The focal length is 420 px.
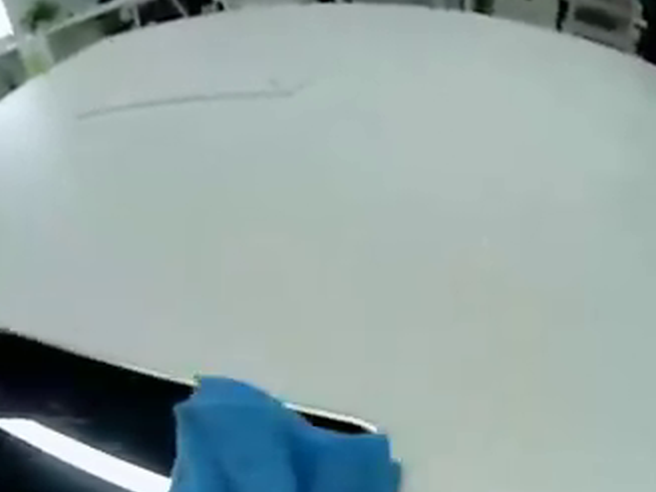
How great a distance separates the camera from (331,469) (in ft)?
0.349

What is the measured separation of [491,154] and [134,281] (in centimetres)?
25.4

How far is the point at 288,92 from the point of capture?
0.393m

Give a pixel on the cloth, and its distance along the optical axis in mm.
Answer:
(264,473), 102 mm

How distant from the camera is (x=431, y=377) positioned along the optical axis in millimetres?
159

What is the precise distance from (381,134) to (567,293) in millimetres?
179

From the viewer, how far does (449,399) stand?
0.151 m

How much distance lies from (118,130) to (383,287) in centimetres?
32.5

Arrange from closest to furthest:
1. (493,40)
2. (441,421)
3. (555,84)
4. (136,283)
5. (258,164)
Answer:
(441,421), (136,283), (258,164), (555,84), (493,40)

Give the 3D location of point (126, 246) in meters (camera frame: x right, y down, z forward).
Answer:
(-0.119, -0.004, 0.232)

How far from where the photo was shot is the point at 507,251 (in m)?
0.213

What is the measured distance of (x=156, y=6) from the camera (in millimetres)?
3341

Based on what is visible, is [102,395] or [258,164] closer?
[102,395]

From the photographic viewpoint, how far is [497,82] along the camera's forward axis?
0.416 metres

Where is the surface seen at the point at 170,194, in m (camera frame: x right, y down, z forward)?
(-0.104, -0.038, 0.270)

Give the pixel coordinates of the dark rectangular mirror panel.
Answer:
(24, 491)

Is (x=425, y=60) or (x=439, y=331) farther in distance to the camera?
(x=425, y=60)

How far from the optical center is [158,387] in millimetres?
153

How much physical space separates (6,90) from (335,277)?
16.266 ft
